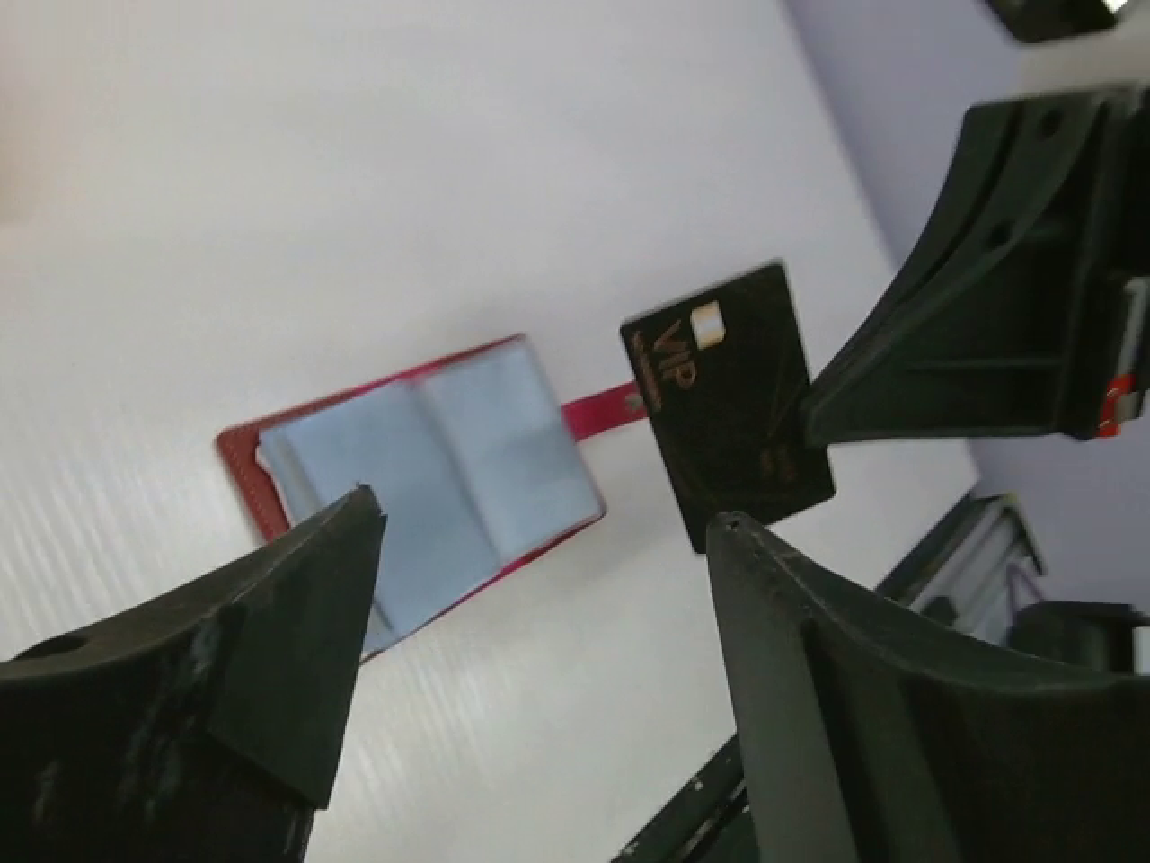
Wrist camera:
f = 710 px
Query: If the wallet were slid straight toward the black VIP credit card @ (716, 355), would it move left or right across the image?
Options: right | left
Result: right
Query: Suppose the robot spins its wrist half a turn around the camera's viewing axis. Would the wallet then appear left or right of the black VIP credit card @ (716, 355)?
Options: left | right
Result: right
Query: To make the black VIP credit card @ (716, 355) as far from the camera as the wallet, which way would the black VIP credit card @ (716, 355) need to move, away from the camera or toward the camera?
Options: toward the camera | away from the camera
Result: away from the camera
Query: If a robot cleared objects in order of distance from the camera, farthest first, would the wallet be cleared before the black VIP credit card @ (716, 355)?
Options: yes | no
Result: yes
